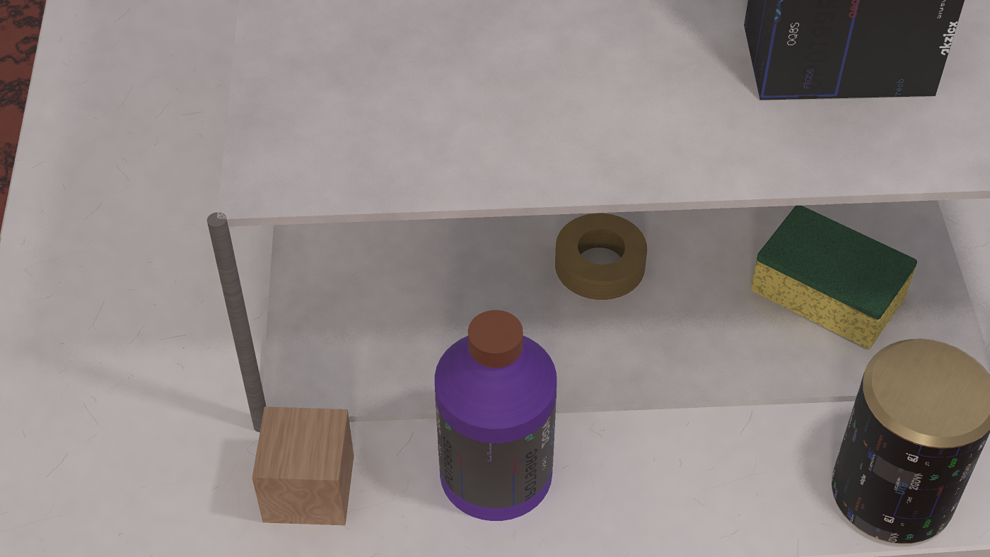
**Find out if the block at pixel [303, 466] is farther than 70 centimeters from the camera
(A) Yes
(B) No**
A

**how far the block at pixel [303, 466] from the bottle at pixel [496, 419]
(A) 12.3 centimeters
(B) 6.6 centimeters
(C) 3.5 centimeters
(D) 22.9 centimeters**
A

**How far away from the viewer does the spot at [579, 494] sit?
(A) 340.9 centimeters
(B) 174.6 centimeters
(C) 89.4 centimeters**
C

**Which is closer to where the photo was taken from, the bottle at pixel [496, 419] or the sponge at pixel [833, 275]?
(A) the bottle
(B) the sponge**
A

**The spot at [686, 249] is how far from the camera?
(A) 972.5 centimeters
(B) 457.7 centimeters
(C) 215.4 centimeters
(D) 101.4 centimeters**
D

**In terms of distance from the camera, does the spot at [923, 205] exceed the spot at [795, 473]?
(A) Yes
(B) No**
A

